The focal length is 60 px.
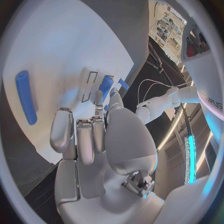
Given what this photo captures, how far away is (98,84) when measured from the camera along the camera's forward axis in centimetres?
12.3

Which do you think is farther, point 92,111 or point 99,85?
point 92,111

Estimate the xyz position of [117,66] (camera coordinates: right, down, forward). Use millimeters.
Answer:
(15, -105, 166)

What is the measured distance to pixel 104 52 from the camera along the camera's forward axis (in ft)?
0.318

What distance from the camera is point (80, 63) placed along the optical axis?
0.245 feet

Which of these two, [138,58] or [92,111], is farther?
[138,58]

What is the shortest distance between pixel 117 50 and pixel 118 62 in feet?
0.129

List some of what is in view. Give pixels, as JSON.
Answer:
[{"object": "blue bar", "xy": [26, 96]}]

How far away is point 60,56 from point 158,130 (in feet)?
4.211

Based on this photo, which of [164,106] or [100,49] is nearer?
[100,49]

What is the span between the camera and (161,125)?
92.1cm

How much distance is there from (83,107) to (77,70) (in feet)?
0.310

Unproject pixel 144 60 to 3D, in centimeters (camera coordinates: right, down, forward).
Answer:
(29.9, -37.6, 46.9)

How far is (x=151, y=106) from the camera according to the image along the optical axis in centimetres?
34.0

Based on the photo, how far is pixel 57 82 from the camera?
0.061 meters

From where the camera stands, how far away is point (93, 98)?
14.1 cm

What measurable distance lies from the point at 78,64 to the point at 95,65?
0.114ft

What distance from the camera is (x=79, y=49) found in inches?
2.35
